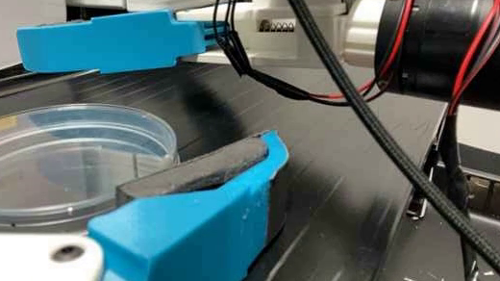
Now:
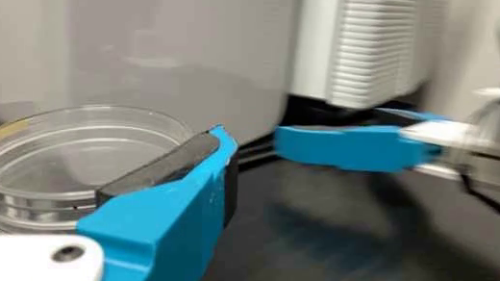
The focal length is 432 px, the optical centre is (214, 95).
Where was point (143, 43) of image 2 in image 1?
out of view
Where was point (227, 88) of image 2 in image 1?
out of view
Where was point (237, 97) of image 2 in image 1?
out of view
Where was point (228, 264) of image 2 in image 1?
out of view
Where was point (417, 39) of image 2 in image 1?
out of view
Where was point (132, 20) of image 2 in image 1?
out of view
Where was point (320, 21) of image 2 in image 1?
out of view
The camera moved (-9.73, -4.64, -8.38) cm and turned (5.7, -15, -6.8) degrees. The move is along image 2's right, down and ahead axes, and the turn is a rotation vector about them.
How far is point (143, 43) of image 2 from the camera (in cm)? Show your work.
Match in image 1: out of view, so can't triangulate
Depth by eye: about 31.9 cm
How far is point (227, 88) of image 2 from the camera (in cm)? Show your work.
Match in image 1: out of view, so can't triangulate
Depth by eye: about 40.9 cm
